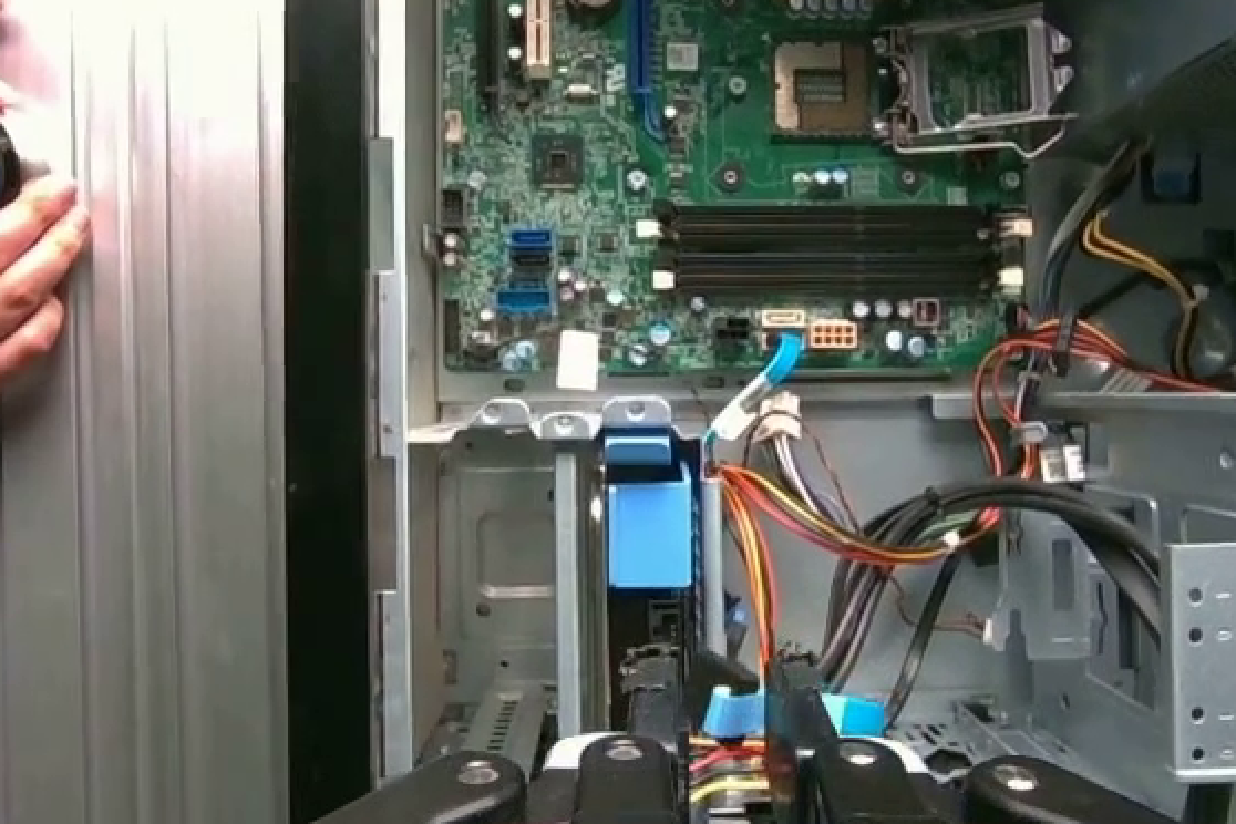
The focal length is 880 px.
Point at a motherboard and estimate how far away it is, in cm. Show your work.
Location: (754, 76)
Edges: (444, 105), (1053, 105)
Size in the image = 1053 − 444 = 609 px
True size ≈ 24.9 cm
Distance = focal length × true size ÷ size in the image = 880 × 24.9 ÷ 609 = 36.0 cm
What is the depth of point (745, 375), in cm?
37.7
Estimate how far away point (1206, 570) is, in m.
0.22
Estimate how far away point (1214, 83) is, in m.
0.30
